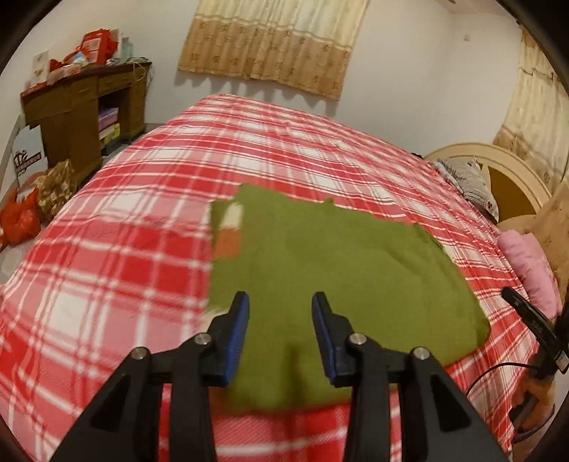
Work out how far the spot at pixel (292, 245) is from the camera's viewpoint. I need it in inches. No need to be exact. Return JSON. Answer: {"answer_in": 9}
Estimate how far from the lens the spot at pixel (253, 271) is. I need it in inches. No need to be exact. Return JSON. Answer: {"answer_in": 8}
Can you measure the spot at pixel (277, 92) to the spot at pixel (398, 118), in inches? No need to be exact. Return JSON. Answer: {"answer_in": 50}
